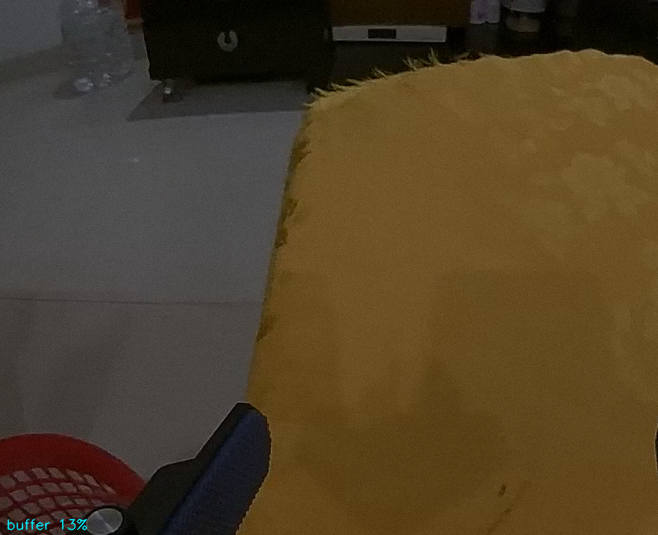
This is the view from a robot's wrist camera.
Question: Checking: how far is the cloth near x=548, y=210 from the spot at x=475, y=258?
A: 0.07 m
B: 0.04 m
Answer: A

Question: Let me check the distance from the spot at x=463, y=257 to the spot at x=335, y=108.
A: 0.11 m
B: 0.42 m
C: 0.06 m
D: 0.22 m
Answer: D

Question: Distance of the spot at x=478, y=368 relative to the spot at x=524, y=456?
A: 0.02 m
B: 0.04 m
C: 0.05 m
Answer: C

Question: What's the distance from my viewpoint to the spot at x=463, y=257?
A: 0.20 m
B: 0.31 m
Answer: B

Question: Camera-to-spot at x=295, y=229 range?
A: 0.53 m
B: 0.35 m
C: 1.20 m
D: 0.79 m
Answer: B

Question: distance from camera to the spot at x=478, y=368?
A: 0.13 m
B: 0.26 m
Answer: B

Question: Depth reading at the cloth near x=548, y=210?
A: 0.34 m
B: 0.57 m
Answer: A

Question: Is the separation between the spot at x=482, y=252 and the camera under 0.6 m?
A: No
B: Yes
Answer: B

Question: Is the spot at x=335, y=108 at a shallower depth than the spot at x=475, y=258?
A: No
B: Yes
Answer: A

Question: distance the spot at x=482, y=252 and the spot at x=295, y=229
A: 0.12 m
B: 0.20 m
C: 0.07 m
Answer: A

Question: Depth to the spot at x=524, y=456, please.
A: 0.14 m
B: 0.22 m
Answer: B

